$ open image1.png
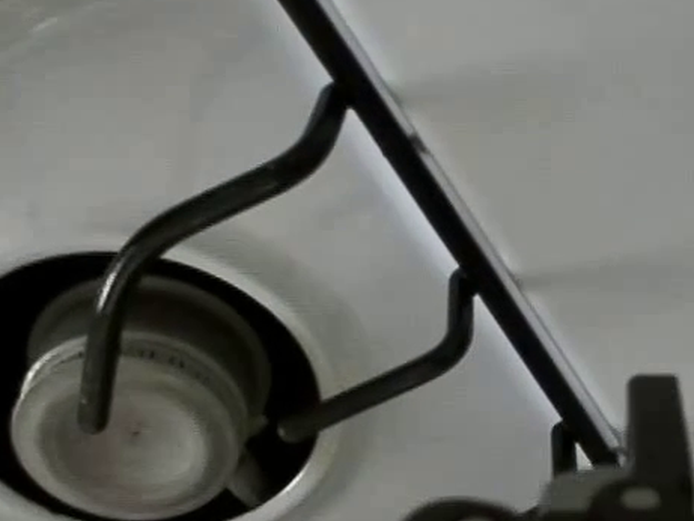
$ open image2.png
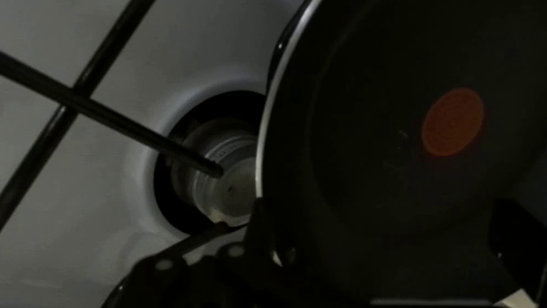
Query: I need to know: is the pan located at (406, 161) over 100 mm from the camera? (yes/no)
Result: Yes
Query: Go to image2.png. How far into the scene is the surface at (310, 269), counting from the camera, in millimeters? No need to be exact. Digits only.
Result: 216
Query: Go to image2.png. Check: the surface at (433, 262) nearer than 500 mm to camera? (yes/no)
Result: Yes
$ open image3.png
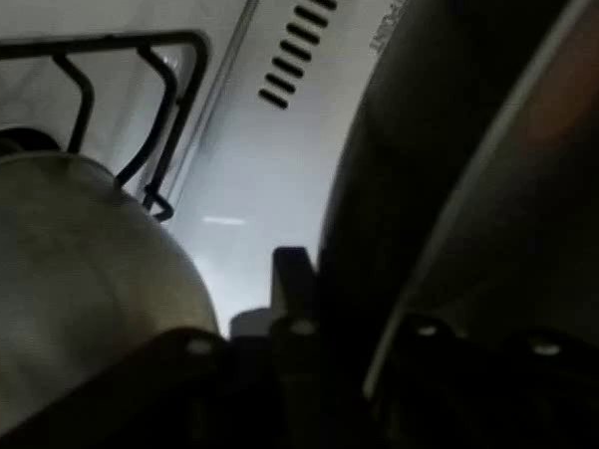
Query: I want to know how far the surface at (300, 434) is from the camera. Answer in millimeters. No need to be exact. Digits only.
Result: 93
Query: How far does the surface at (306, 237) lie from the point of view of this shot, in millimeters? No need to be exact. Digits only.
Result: 509
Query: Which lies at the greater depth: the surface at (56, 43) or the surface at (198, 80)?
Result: surface at (198, 80)
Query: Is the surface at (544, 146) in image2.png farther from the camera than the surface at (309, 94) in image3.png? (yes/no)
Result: No
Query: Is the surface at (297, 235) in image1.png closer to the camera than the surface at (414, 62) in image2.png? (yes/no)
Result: No
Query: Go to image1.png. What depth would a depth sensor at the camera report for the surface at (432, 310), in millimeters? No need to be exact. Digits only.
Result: 293
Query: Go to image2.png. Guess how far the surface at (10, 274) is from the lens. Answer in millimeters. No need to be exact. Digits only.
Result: 195
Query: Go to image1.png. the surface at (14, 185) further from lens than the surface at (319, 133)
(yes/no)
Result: Yes
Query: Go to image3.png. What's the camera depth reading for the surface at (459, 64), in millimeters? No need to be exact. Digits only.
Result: 108
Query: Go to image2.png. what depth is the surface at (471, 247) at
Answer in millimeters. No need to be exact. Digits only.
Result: 278
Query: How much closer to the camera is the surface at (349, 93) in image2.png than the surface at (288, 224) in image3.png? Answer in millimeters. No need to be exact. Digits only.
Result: 307
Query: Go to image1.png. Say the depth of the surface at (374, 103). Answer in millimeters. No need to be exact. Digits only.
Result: 254
